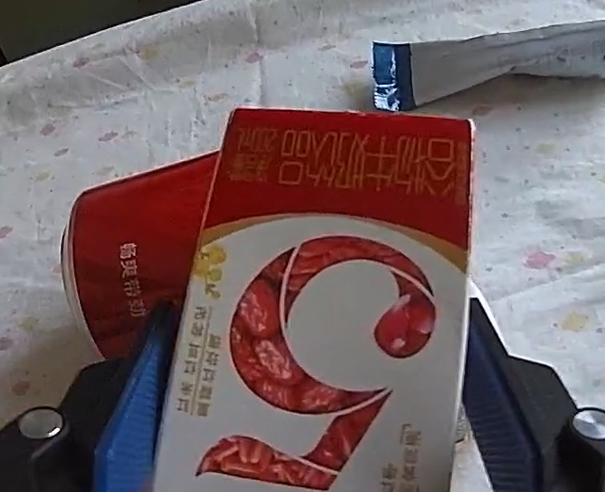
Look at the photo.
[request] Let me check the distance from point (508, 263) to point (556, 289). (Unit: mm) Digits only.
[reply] 20
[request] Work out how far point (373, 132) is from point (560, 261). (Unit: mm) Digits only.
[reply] 113
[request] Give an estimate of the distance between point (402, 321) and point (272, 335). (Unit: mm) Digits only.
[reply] 22
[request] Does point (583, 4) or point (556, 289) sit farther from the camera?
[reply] point (583, 4)
